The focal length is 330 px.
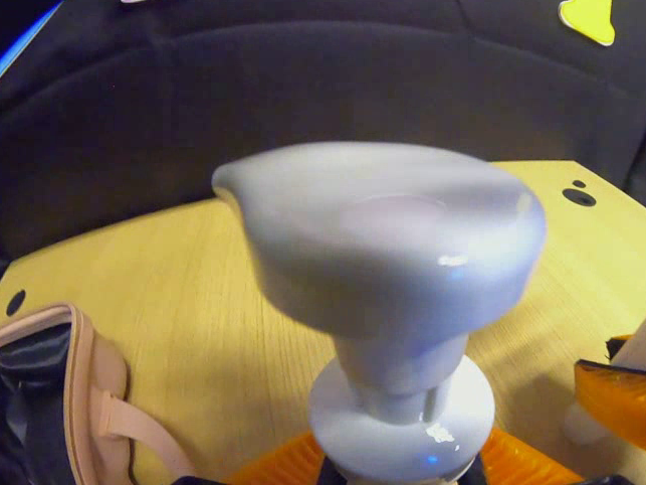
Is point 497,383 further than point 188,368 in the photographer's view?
No

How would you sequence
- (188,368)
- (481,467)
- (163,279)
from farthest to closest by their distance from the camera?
1. (163,279)
2. (188,368)
3. (481,467)

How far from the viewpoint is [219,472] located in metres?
0.15

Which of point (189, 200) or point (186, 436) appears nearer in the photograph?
point (186, 436)

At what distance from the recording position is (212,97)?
0.999ft

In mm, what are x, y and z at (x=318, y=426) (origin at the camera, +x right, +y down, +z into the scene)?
(-5, 60, 82)

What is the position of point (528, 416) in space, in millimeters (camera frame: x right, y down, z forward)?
(128, 130, 152)

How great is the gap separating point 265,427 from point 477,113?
449mm

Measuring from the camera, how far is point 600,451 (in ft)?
0.36

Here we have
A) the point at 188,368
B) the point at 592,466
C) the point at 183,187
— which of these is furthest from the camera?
the point at 183,187

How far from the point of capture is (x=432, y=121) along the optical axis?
1.221 ft

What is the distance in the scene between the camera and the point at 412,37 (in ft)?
0.92

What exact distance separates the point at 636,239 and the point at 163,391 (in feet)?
1.83

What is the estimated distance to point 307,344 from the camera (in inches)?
9.21

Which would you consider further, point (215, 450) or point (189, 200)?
point (189, 200)

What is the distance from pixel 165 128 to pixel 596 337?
1.612ft

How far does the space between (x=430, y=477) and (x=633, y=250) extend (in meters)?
0.41

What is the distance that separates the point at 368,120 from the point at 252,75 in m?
0.15

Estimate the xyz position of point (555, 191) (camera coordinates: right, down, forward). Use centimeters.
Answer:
(32.4, -9.4, 37.6)

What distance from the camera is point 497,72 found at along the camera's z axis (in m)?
0.32

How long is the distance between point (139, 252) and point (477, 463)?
15.93 inches

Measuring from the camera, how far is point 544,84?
0.33 metres

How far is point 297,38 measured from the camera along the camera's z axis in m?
0.27
